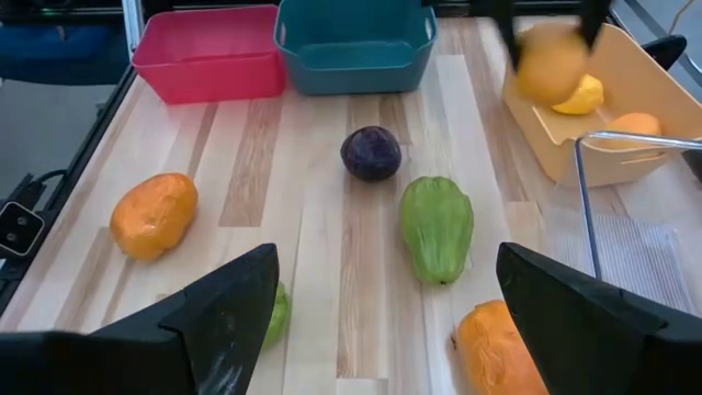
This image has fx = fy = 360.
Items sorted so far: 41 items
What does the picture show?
A wooden table with pieces of produce, some real or fake, and pink, teal and light orange bins, seen from between two dark gripper fingers.
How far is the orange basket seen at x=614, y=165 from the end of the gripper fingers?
346 mm
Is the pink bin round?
No, it's rectangular.
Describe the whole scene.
Several orange, green and dark purple fruit- or vegetable-like items are spread on a striped wooden tabletop. Pink and teal bins stand at the back, and a light orange bin on the right holds a yellow item and an orange one. Another gripper at the top appears to hold a blurry orange item over that bin, while dark gripper fingers frame the bottom of the view.
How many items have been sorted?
41 items
